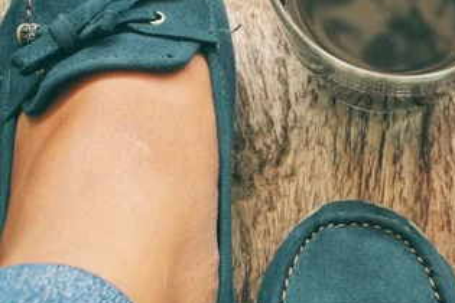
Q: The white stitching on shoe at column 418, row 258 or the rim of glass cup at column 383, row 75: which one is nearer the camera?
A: the rim of glass cup
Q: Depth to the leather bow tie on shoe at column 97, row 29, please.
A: roughly 40.5 centimeters
